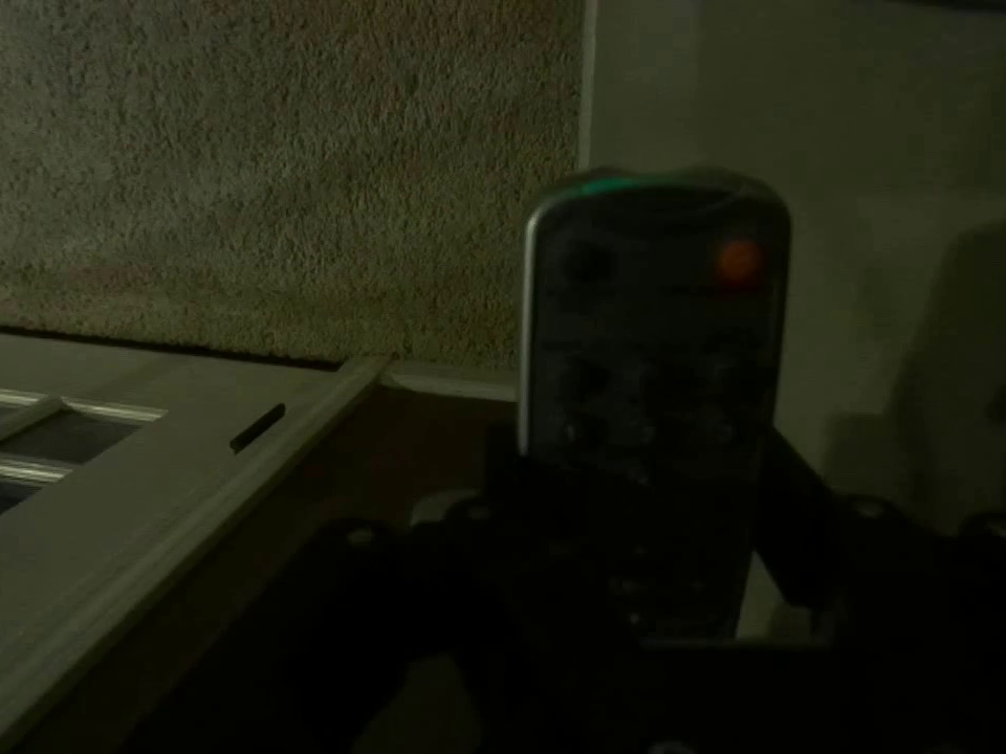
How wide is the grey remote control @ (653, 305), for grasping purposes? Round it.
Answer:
Maybe 2 inches.
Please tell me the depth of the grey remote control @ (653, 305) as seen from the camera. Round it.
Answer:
I'd estimate 5 inches.
